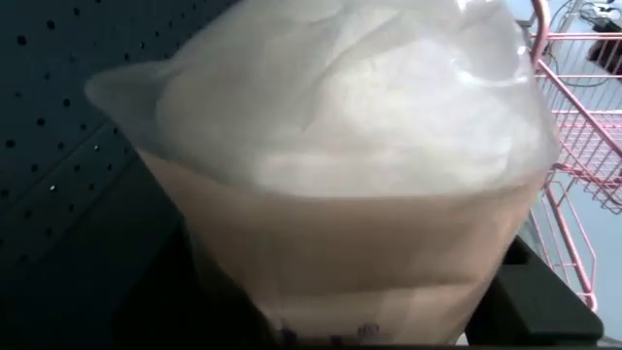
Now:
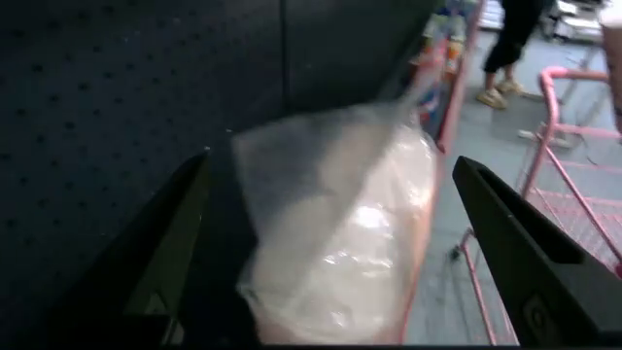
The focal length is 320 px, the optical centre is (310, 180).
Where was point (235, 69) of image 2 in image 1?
out of view
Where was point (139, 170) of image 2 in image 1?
[67, 119]
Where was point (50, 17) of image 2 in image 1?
out of view
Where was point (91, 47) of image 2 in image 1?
out of view
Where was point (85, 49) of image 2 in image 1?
out of view
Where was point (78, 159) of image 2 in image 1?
out of view
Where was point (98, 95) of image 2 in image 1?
out of view
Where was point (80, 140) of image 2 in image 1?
out of view
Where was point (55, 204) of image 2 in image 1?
out of view
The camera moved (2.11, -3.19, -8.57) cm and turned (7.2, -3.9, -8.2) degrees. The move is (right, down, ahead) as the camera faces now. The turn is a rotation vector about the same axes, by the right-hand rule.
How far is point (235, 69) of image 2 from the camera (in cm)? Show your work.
Same point in image 1: out of view, so can't triangulate
Depth by eye ≈ 47.2 cm
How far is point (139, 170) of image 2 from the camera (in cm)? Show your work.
Same point in image 1: (67, 119)
Lens distortion: small
Corrected for the turn = (67, 119) rotated by (-7.2, 3.9, 8.2) degrees = (112, 132)
Parallax in y = 132 - 170 = -38 px
Pixels from centre = 132 - 180 = -48 px
Depth = (focal length * move down - pixels from centre * move ahead) / parallax = (320 * (-3.19) - (-48) * (-8.57)) / (-38) = (-1020.8 - 411.36) / (-38) = -1432.16 / (-38) = 37.7 cm
